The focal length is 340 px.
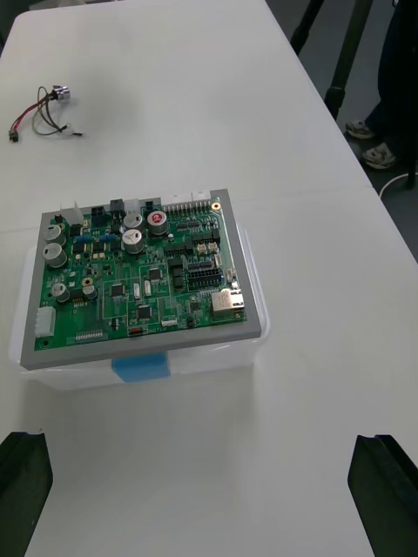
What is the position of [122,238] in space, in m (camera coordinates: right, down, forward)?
(-0.073, -0.036, 0.305)

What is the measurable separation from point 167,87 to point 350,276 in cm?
56.6

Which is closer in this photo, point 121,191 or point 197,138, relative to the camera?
point 121,191

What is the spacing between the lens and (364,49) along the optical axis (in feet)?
7.534

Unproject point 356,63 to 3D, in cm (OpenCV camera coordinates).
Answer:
(99.3, -140.7, 220.5)

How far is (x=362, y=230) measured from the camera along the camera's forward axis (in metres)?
0.494

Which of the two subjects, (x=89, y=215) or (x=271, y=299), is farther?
(x=271, y=299)

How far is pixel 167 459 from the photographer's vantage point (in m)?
0.352

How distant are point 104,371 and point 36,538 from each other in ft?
0.561

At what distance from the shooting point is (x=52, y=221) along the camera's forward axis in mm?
340

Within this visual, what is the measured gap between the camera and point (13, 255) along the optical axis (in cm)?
50.1

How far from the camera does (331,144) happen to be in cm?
60.3

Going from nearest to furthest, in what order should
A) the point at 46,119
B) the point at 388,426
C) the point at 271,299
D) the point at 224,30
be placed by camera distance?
1. the point at 388,426
2. the point at 271,299
3. the point at 46,119
4. the point at 224,30

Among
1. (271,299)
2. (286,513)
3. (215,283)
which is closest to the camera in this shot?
(215,283)

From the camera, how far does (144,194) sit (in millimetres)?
556

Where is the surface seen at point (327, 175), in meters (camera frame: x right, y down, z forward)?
(0.202, -0.171, 0.558)

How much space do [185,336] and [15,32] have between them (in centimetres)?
110.1

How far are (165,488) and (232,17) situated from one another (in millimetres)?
1088

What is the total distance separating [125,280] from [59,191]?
354mm

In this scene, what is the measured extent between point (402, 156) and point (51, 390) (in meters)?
1.701

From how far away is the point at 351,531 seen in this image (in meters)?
0.312

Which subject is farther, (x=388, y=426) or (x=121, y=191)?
(x=121, y=191)

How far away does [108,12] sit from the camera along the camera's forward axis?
38.26 inches
